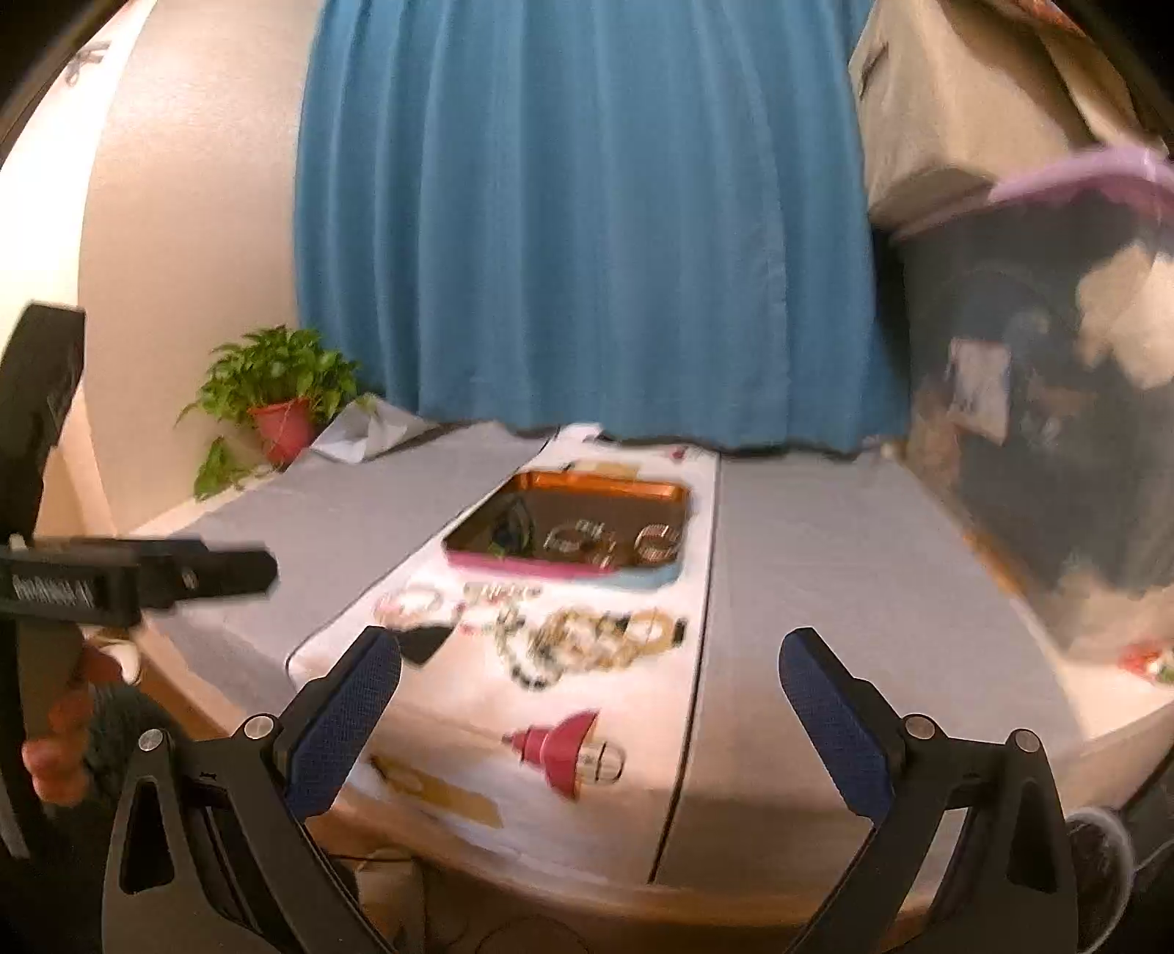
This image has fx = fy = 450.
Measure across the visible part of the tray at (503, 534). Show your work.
Physical span ~ 26.0 cm
Edge pixels: (470, 514), (683, 538)
Span in the image = sqrt((683 - 470)**2 + (538 - 514)**2) = 214 px
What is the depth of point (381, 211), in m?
0.75
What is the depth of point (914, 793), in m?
0.05
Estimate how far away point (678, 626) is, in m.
0.36
